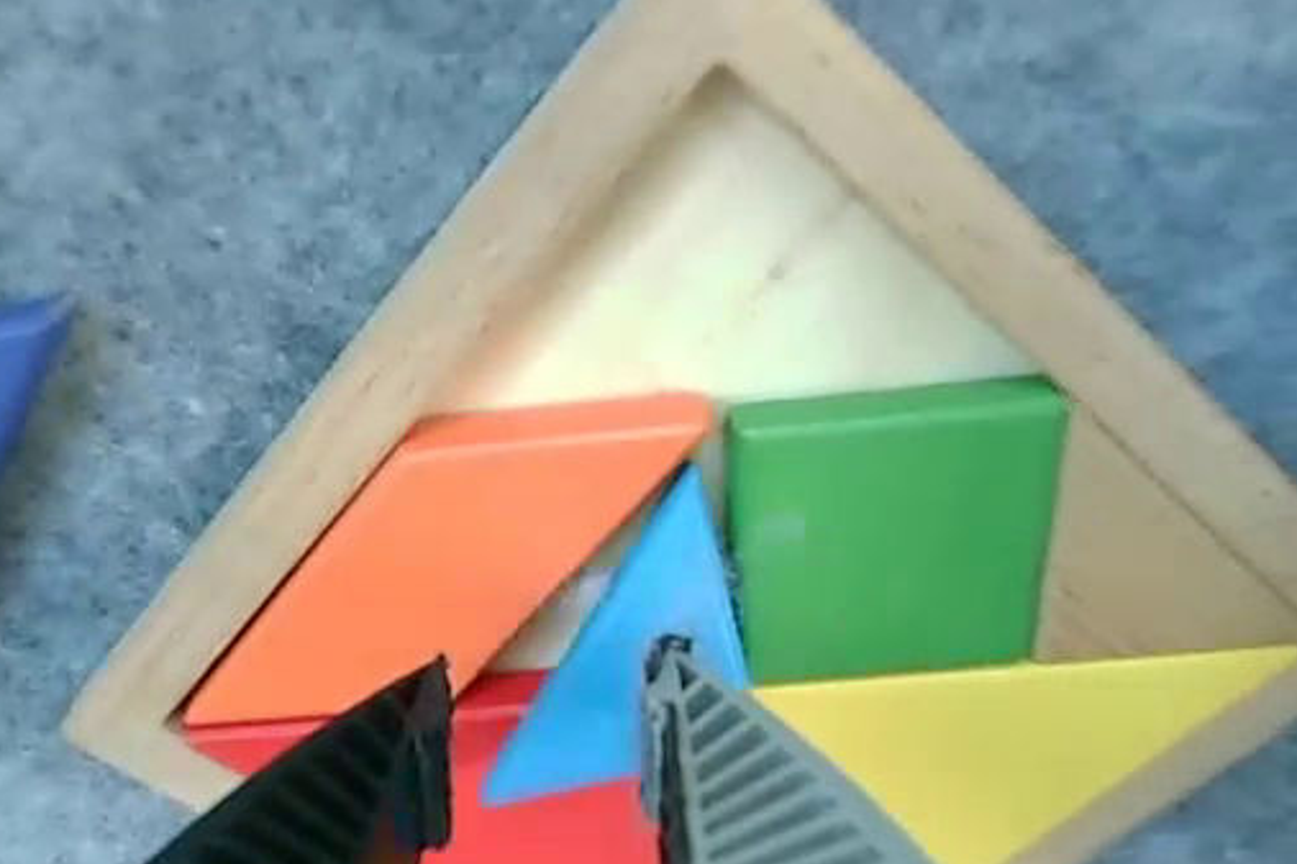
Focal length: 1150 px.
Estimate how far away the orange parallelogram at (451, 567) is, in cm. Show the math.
True size ≈ 2.5 cm
Endpoints: (366, 484), (516, 632)
Apparent size = sqrt((516 - 366)^2 + (632 - 484)^2) = 211 px
Depth = focal length * true size / apparent size = 1150 * 2.5 / 211 = 13.6 cm
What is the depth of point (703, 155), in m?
0.12
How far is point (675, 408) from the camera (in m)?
0.13
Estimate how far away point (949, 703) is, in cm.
14.2
